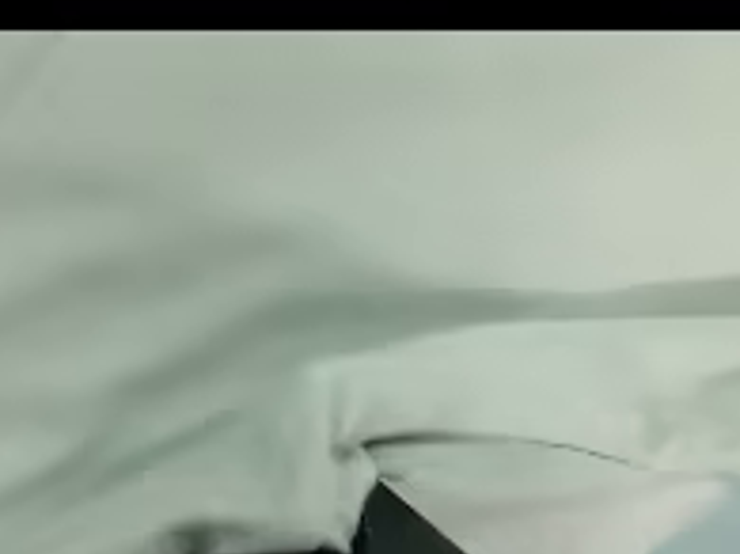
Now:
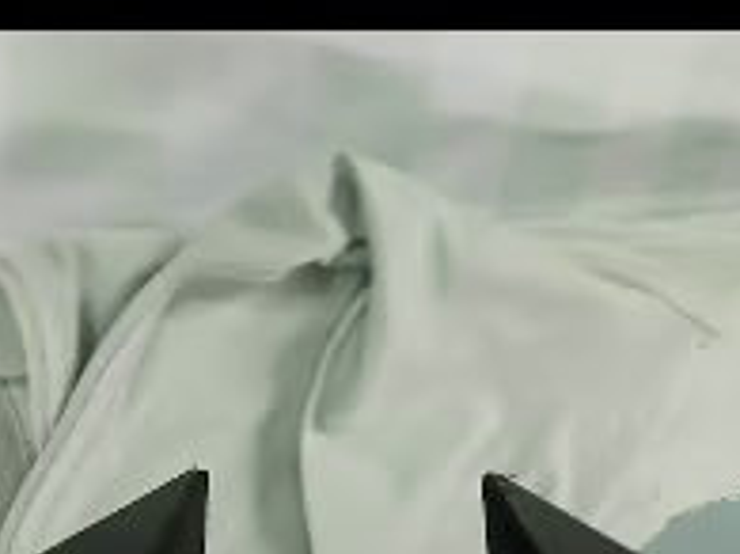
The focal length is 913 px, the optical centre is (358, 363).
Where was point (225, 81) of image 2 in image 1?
out of view
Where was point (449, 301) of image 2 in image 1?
out of view
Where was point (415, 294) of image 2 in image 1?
out of view
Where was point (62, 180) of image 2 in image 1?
out of view
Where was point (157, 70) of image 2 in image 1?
out of view
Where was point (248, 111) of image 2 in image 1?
out of view
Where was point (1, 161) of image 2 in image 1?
out of view
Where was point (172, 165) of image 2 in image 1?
out of view
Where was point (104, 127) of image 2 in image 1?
out of view
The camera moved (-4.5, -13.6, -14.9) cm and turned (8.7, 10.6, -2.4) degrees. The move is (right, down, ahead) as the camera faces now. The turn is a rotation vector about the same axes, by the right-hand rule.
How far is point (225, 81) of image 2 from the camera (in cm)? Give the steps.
In image 1: out of view, so can't triangulate
Estimated depth ≈ 23.1 cm
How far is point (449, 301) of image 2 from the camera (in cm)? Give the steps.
In image 1: out of view, so can't triangulate
Estimated depth ≈ 30.5 cm
